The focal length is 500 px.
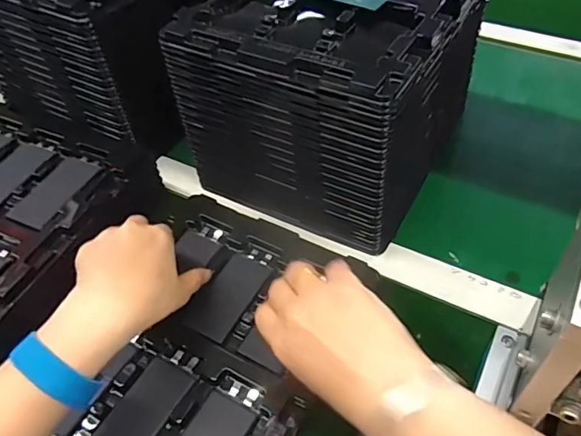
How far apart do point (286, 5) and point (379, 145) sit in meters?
0.168

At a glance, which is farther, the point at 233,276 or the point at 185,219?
the point at 185,219

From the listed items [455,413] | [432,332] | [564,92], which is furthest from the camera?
[564,92]

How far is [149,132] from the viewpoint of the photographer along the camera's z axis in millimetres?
573

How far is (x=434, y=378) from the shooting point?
240mm

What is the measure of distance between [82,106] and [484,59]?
1.664ft

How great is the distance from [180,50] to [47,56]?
0.181 m

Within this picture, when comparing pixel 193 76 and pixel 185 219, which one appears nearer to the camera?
pixel 193 76

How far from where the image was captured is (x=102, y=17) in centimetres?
47.2

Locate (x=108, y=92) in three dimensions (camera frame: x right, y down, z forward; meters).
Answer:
(-0.182, -0.127, 0.517)

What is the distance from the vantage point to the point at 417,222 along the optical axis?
510 mm

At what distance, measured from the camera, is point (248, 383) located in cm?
40.5

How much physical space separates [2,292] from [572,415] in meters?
0.410

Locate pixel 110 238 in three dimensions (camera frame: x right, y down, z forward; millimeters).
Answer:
(-135, 16, 390)

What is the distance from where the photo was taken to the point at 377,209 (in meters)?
0.449

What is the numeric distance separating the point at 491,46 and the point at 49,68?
1.769 ft

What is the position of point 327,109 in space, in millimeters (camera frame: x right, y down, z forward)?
(30, -86, 395)

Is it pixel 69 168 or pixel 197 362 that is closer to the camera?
pixel 197 362

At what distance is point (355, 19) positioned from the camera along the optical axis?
1.435 ft

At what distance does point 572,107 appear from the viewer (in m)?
0.622

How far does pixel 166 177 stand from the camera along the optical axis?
1.828ft

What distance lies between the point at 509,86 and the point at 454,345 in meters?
0.402

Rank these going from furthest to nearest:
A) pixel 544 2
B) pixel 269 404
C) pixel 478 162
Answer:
pixel 544 2 > pixel 478 162 > pixel 269 404
